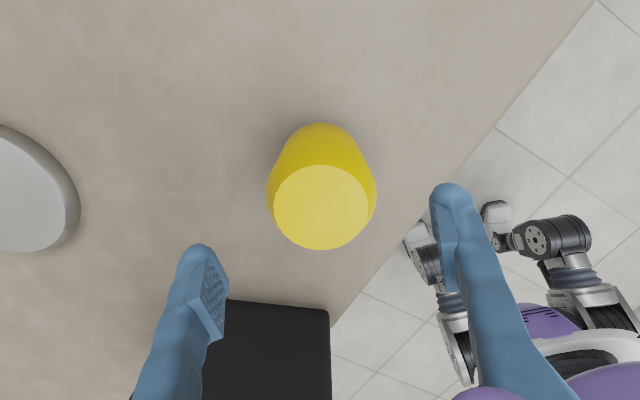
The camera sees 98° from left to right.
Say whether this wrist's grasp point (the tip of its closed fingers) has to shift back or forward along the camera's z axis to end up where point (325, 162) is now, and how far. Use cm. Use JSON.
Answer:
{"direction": "forward", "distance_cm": 5.8}

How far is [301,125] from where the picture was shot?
0.978 ft

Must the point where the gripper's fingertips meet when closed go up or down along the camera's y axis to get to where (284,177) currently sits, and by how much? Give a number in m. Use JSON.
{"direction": "up", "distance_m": 0.035}

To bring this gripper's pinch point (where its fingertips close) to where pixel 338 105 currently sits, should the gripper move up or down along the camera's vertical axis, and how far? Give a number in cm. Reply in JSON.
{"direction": "up", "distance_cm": 11.7}

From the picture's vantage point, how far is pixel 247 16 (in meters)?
0.26

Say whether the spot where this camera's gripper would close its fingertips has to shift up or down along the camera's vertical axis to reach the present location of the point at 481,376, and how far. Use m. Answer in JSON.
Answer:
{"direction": "down", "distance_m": 0.018}

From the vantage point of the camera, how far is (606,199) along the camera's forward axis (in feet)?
3.77

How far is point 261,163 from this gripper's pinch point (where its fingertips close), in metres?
0.20

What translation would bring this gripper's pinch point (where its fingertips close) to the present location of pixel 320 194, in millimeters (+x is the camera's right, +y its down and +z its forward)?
(-1, -23, 66)

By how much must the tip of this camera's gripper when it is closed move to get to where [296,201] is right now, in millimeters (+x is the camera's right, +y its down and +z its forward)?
(-18, -18, 68)

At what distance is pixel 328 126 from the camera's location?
0.28 m

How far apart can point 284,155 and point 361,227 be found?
8.0cm

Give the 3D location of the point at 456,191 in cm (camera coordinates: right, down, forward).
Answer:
(5.5, -0.3, 11.1)

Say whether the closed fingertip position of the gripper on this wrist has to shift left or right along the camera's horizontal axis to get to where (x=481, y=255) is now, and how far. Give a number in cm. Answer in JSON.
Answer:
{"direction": "right", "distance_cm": 4.7}

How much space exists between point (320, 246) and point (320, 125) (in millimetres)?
128

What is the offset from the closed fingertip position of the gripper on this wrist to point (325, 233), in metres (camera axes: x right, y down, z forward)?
(0.003, 0.007, 0.079)

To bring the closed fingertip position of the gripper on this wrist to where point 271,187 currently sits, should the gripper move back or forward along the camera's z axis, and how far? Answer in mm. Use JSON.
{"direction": "forward", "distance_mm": 74}

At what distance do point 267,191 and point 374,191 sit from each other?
0.08m

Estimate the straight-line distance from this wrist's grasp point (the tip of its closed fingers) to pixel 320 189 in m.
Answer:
0.07

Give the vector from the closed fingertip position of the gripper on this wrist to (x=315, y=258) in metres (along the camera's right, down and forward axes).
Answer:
(-0.007, 0.058, 0.234)
